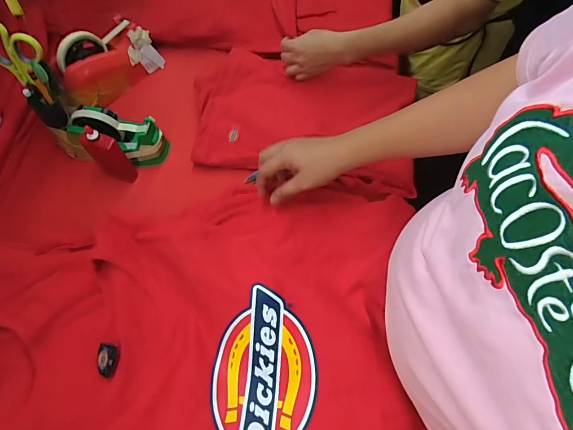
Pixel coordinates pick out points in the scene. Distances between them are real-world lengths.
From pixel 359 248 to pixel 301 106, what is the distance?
0.31 meters

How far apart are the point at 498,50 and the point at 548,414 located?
893mm

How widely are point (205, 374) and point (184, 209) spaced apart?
244mm

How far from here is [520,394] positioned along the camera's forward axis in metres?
0.21

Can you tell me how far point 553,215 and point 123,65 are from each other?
72.5 cm

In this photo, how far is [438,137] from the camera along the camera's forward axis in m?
0.46

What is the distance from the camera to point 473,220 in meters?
0.25

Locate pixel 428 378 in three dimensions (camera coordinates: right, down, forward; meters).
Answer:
(0.120, 0.138, 0.309)

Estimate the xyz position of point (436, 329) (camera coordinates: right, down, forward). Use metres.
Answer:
(0.122, 0.092, 0.296)

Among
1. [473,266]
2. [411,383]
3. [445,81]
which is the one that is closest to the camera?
[473,266]

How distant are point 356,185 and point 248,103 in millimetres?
260

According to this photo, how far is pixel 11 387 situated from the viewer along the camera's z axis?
1.540 ft

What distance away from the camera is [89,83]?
0.65 meters

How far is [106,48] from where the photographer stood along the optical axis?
66.2 cm

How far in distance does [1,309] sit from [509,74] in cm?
72.7

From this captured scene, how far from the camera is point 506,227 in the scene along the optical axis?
0.732 ft

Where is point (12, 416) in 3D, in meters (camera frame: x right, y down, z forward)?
(-0.341, 0.249, 0.451)

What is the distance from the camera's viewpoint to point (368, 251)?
0.53 meters

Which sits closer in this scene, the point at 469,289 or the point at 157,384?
the point at 469,289

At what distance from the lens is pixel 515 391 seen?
0.696ft

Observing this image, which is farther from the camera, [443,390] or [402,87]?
[402,87]

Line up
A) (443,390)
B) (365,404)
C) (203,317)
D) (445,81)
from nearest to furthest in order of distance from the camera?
(443,390) < (365,404) < (203,317) < (445,81)

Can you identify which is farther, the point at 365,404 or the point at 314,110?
the point at 314,110
